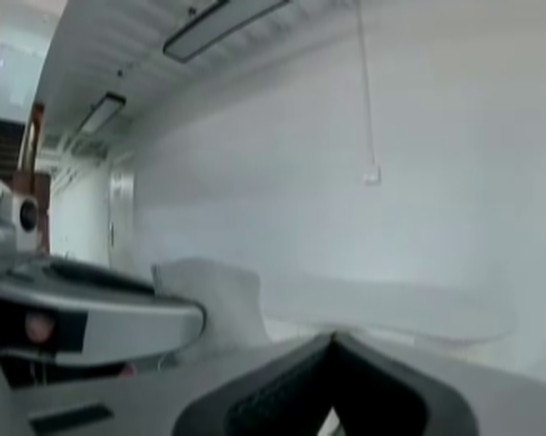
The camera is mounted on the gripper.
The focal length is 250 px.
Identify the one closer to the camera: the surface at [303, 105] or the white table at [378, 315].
the white table at [378, 315]
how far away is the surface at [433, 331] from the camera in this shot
~0.60 metres
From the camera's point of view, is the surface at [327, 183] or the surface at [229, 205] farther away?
the surface at [229, 205]
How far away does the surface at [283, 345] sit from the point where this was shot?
~0.10 metres
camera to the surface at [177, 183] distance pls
~2.34 metres
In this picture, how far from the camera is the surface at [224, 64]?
~2.05 metres
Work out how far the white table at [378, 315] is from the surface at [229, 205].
~1.37 metres
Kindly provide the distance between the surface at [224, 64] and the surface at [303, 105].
~1.04 metres
